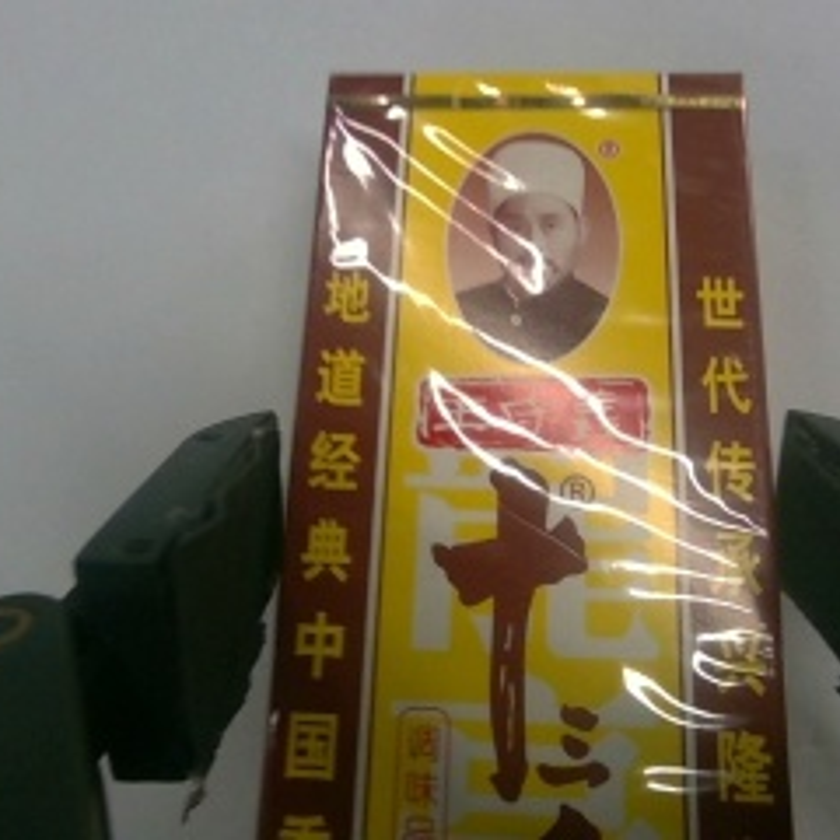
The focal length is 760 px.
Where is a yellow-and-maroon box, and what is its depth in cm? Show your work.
Location: (530, 691)
Edge pixels: (292, 456), (768, 456)
Span in the image = 768 − 292 = 476 px
Actual span ≈ 5.2 cm
Depth = focal length × actual span / span in the image = 760 × 5.2 / 476 = 8.3 cm
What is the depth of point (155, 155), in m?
0.137
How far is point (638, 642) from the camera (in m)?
0.078
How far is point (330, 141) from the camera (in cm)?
9.4
